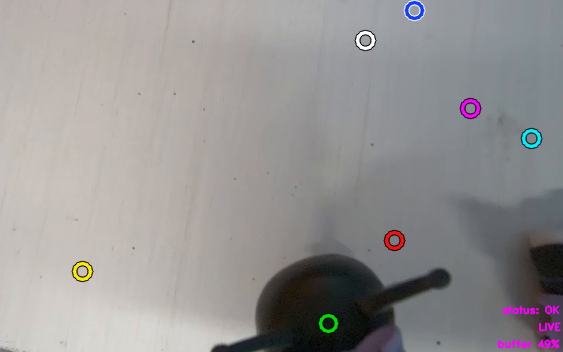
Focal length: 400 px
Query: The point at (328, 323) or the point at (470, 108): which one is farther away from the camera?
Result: In this photo, of the point at (328, 323) and the point at (470, 108), the more distant one is the point at (470, 108).
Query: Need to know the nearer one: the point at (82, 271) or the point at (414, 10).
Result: Between the point at (82, 271) and the point at (414, 10), the one closer to the camera is the point at (82, 271).
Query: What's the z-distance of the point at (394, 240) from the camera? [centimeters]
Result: The depth at the point at (394, 240) is 15.6 centimetres.
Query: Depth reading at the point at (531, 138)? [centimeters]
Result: Seen from the camera, the point at (531, 138) lies at a depth of 16.4 centimetres.
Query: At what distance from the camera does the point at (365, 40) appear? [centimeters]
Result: The camera sees the point at (365, 40) at a depth of 17.3 centimetres.
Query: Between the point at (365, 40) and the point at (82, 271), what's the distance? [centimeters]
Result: The actual distance between the point at (365, 40) and the point at (82, 271) is close to 14.6 centimetres.
